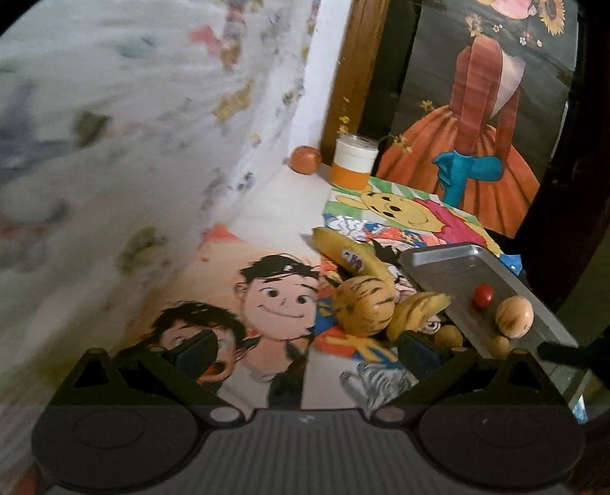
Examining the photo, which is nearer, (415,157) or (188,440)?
(188,440)

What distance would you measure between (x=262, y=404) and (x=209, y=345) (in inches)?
3.07

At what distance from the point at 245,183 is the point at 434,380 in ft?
0.97

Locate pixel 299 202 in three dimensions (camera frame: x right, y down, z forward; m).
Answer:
(-0.013, -0.101, 0.453)

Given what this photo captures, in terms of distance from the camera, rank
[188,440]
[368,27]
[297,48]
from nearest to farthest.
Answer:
[188,440], [297,48], [368,27]

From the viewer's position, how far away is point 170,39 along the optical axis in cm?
9.2

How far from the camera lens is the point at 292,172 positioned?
563 millimetres

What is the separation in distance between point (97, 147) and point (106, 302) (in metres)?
0.07

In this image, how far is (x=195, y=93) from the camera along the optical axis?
0.14 meters

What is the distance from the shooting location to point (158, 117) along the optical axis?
0.11 meters

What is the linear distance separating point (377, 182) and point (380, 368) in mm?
495

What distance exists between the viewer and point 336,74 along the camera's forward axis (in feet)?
1.67

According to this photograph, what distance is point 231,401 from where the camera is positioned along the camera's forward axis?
0.547 feet

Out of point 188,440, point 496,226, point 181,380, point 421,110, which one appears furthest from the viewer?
point 496,226

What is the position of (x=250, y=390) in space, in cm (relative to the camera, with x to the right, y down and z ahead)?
(-3.9, 8.7, 17.8)

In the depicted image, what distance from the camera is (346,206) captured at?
47.7cm

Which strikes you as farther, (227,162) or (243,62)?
(227,162)

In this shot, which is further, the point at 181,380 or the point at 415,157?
the point at 415,157

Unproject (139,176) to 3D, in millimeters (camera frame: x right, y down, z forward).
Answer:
(-84, -44, 118)

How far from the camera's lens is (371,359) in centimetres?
22.0

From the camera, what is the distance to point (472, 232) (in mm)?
535

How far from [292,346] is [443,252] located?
28.8 cm

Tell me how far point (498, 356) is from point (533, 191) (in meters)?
0.88
